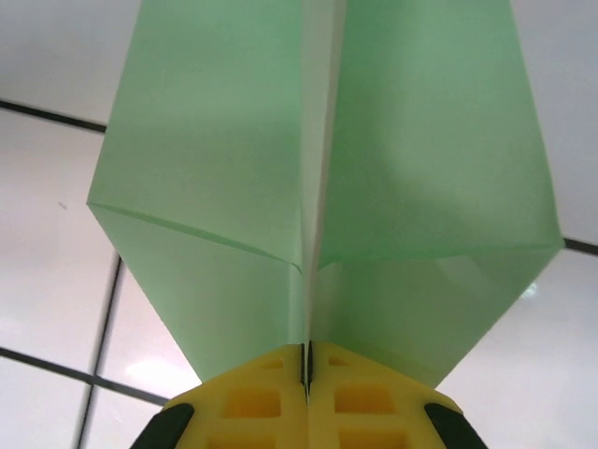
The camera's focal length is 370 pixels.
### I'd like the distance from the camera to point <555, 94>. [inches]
Approx. 5.1 inches

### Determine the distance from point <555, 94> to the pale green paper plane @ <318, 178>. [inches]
Approx. 3.6 inches

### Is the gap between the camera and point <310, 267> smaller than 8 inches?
Yes

